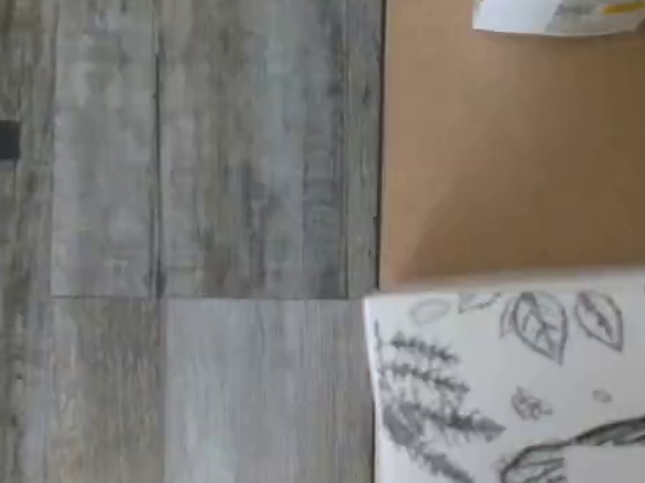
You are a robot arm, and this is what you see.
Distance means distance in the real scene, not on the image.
line length the point at [410, 113] to the point at [292, 100]: 3.7 inches.
the point at [582, 235] depth from viewpoint: 11.5 inches.
distance from camera to the point at [292, 100]: 15.0 inches.
